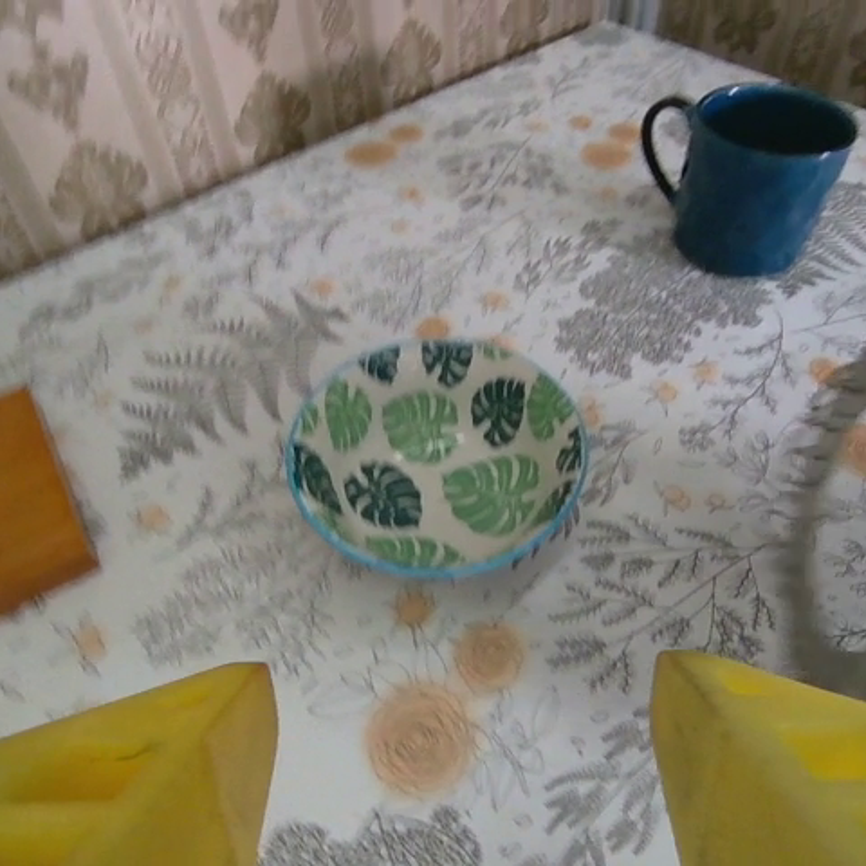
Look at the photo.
**Seen from the camera, to align the gripper with the blue mug @ (729, 239), should I move the blue mug @ (729, 239) left or right?**
left

**Pushed sideways the short way to the frame's border, which border does the blue mug @ (729, 239) hit, left or right?**
right

